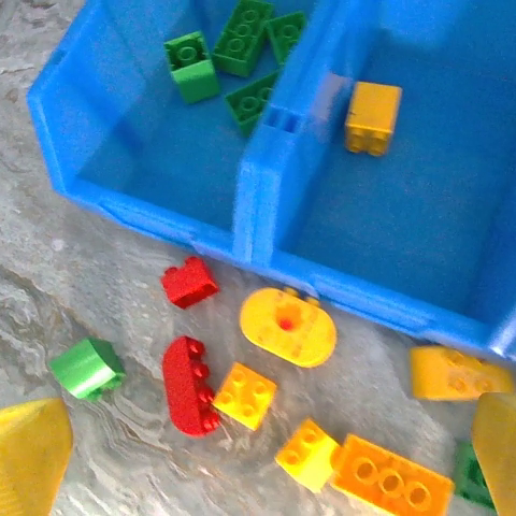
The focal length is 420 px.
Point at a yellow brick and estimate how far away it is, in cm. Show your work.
Pixel: (243, 398)
Edges: (233, 418), (257, 374)
Size in pixels = √((257 - 233)² + (418 - 374)²) = 50 px
True size ≈ 3.1 cm
Depth = focal length · true size / size in pixels = 420 · 3.1 / 50 = 26.0 cm
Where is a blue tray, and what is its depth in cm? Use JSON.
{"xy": [466, 239], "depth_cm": 29.9}
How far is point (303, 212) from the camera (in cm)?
29.5
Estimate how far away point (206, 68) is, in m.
0.32
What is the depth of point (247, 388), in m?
0.27
